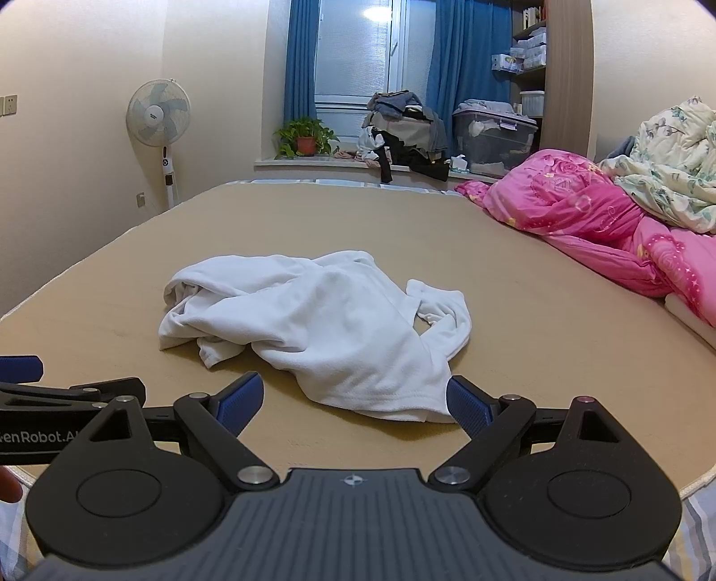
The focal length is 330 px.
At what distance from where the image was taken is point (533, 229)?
3.341 feet

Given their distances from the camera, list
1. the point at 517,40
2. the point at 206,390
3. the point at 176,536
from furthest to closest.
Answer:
the point at 517,40 → the point at 206,390 → the point at 176,536

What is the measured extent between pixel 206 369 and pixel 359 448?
19.5cm

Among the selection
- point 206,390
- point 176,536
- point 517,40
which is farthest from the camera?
point 517,40

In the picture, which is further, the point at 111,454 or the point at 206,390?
the point at 206,390

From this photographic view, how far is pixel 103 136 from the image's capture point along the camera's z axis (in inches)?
54.67

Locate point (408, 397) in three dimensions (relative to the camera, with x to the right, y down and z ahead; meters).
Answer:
(0.045, 0.089, 0.302)

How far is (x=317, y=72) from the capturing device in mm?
2346

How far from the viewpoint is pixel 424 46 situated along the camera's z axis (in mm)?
2221

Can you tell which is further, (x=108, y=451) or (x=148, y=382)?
(x=148, y=382)

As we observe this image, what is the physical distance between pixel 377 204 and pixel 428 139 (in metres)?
1.357

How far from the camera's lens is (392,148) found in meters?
2.061

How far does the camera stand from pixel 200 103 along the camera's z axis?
5.944ft

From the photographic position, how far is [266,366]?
0.365 m

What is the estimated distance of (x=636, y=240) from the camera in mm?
759

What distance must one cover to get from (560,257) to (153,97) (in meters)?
2.263

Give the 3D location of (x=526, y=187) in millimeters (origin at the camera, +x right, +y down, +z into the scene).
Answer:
(613, -421, 1079)

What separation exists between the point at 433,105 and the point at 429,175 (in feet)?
2.837

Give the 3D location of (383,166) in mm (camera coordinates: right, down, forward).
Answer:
(146, -861, 2008)

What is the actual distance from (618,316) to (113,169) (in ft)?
8.191

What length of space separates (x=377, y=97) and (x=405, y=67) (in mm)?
612

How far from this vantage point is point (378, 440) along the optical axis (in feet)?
0.983

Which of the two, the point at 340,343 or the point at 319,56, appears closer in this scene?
the point at 340,343
